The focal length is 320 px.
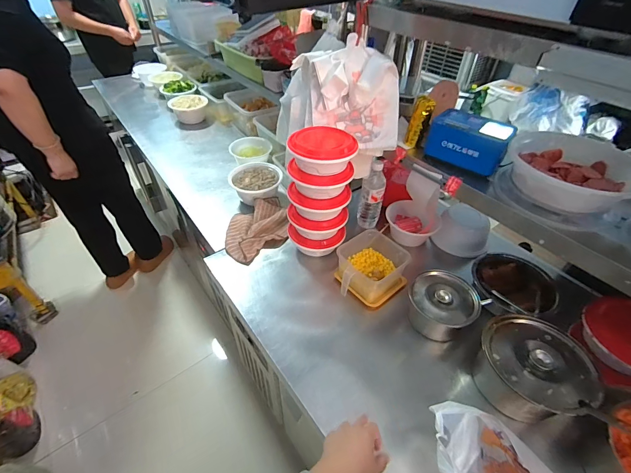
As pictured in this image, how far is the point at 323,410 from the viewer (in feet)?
2.106

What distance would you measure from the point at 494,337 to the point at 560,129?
6.872 ft

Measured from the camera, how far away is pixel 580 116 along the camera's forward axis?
6.382 feet

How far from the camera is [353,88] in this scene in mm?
794

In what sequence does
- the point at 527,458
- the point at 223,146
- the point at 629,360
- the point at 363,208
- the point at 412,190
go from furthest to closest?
the point at 223,146, the point at 363,208, the point at 412,190, the point at 629,360, the point at 527,458

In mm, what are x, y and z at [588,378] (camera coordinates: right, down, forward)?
(505, 263, 585)

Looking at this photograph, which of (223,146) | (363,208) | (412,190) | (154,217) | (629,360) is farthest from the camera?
(154,217)

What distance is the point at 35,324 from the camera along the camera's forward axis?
171.4cm

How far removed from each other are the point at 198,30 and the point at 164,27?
63.0cm

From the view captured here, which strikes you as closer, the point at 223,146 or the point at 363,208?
the point at 363,208

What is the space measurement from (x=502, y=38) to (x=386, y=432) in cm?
76.6

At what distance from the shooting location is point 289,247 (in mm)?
964

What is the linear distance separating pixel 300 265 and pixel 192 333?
41.75 inches

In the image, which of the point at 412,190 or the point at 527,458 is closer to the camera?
the point at 527,458

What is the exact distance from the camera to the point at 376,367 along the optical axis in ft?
2.373

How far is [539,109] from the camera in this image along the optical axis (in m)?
2.037

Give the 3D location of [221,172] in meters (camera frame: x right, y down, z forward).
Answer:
(-0.376, -0.254, 1.261)

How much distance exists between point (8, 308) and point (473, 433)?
2.078 meters

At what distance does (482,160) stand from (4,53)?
1374mm

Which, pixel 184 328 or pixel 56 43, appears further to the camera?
pixel 184 328

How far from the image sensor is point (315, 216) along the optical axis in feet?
2.787

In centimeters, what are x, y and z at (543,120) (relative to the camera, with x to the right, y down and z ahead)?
(149.3, -75.9, 206.9)

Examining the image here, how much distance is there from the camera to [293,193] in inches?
32.35
